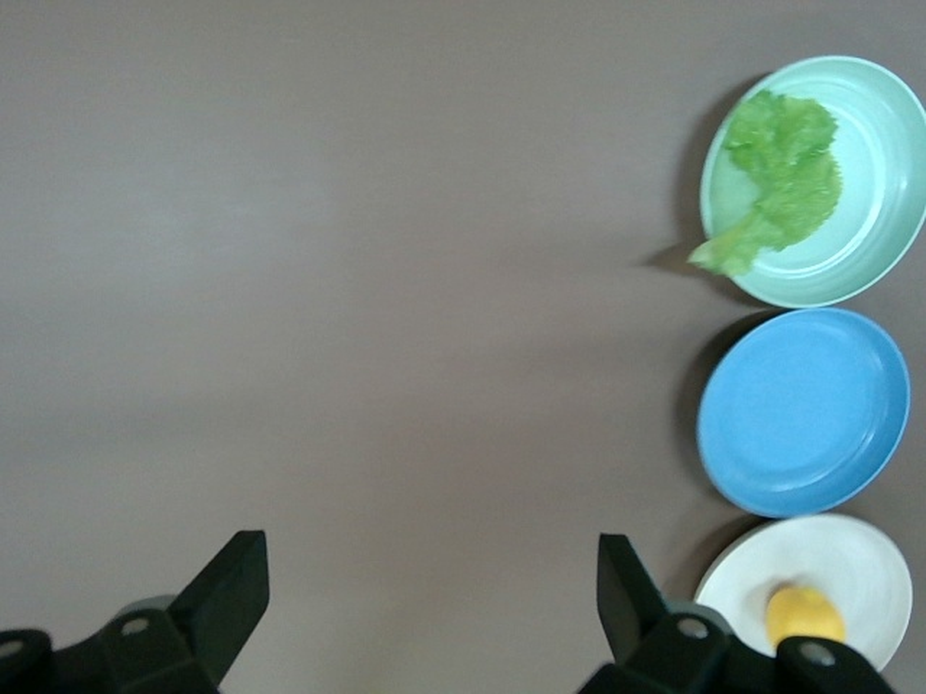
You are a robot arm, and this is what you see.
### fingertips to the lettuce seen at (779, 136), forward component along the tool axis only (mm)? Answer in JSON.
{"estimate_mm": 300}

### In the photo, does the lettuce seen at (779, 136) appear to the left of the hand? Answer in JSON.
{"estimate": false}

